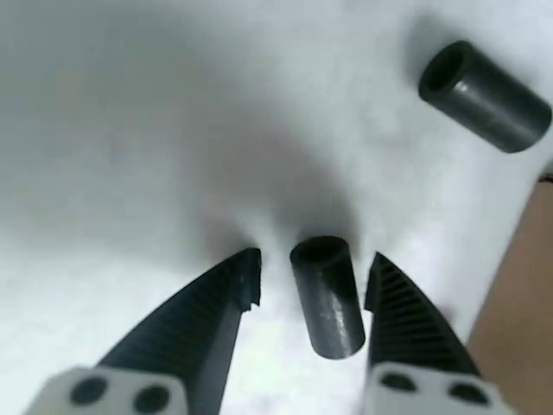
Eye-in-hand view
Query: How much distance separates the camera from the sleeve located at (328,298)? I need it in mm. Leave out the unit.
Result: 112
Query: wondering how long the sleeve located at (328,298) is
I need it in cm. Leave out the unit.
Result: 4
